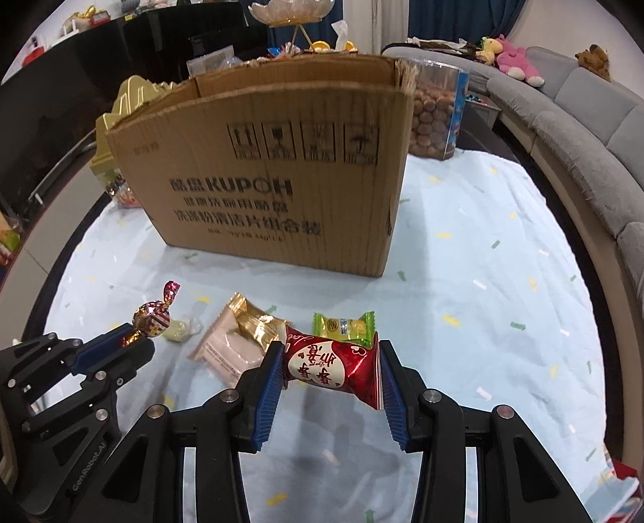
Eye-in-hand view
Query: Pick the farther one: the red snack packet at 333,362 or the spot at 404,70.
Result: the spot at 404,70
Query: Pick the farther one: the spot at 418,91 or the cardboard box at 276,187.
Result: the spot at 418,91
Query: Pick the farther one: the spot at 320,247 or the spot at 273,446.
Result: the spot at 320,247
Query: Pick the farther one: the spot at 312,494 or the spot at 473,96.
Result: the spot at 473,96
Query: need distance the red snack packet at 333,362 to the cardboard box at 276,187
(in millimeters)
Result: 108 mm
Query: depth of the spot at 130,334
(in millimeters)
Result: 130 mm
